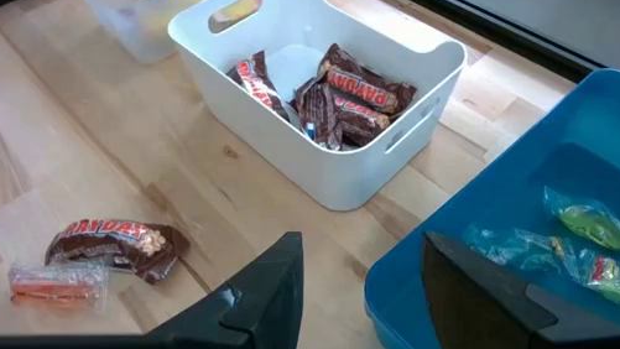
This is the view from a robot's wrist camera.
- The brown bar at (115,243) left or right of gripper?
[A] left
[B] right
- [A] left
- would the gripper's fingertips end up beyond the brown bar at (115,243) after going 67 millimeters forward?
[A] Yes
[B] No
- [B] No
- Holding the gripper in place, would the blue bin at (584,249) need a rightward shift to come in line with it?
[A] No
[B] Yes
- [A] No
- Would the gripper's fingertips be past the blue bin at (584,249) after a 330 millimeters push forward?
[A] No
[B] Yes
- [B] Yes
